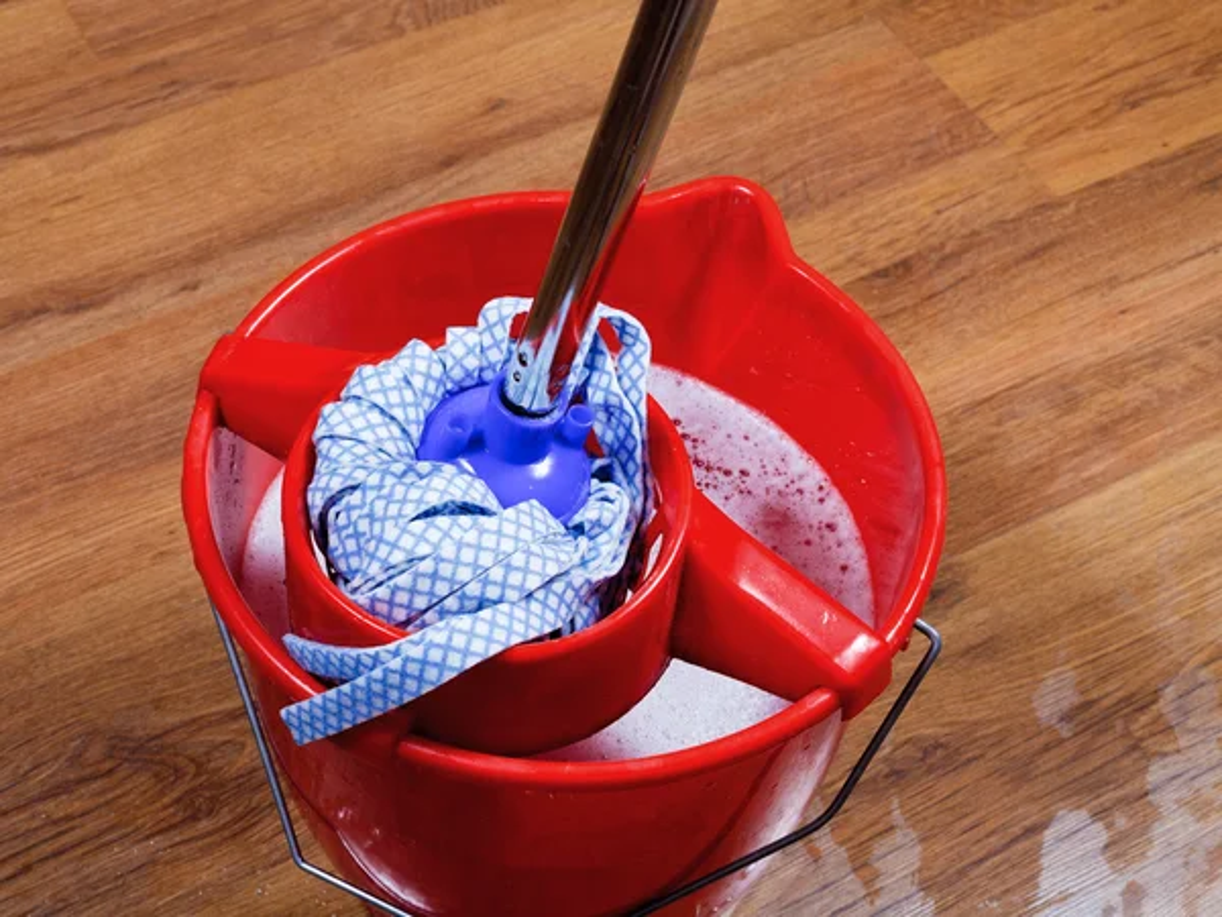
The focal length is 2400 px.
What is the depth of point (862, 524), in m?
1.096
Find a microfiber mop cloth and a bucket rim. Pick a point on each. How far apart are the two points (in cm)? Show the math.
Microfiber mop cloth: pixel (461, 522), depth ≈ 89.9 cm
Bucket rim: pixel (573, 771), depth ≈ 87.7 cm
Difference in the image plane ≈ 10.0 cm
Depth difference = 89.9 - 87.7 = 2.2 cm
Total distance = √(difference in the image plane² + depth difference²) = √(10.0² + 2.2²) = 10.2 cm
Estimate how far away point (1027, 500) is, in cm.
131.1
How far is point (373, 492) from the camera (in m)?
0.910
